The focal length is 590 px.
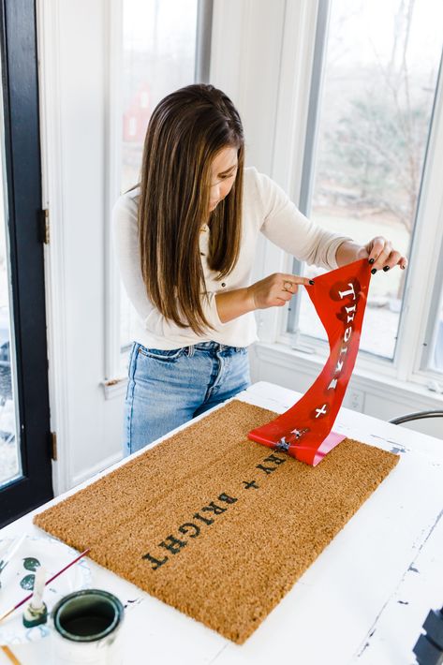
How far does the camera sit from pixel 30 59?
6.13ft

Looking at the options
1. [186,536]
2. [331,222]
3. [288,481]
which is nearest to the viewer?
[186,536]

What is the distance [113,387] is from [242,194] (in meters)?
1.17

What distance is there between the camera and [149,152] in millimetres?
1441

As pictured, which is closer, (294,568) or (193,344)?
(294,568)

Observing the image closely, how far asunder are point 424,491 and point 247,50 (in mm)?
2105

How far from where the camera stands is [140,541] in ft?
3.32

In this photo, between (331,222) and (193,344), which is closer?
(193,344)

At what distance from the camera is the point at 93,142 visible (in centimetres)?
213

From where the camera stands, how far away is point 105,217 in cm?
224

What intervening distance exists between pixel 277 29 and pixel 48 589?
2.39m

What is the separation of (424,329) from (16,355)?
1.59 m

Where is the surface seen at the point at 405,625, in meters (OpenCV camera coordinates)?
(0.28, 0.44, 0.90)

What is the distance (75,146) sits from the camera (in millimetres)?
2068

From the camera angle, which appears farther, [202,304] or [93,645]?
[202,304]

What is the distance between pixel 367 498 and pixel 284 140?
1.84 metres

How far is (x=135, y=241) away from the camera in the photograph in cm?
150

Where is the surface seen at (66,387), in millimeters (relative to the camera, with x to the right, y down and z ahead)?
(-591, 210, 2266)

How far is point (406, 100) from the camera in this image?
2328mm

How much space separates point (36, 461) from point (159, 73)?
1616 mm

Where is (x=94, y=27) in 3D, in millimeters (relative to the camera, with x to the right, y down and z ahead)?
(-434, -1038, 2016)

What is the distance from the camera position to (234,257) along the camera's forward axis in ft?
5.22

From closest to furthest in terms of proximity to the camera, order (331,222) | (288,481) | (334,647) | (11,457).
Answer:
(334,647), (288,481), (11,457), (331,222)
